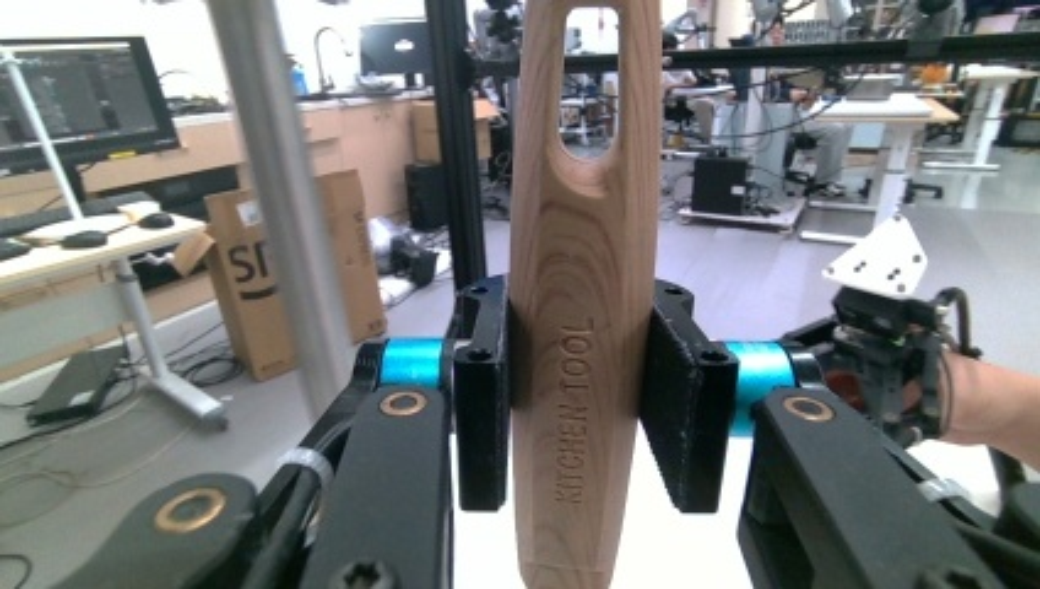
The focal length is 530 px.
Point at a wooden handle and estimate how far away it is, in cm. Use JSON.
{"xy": [582, 249], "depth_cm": 8.6}
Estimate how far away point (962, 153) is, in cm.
460.8
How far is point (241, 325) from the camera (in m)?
1.786
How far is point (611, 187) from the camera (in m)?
0.084
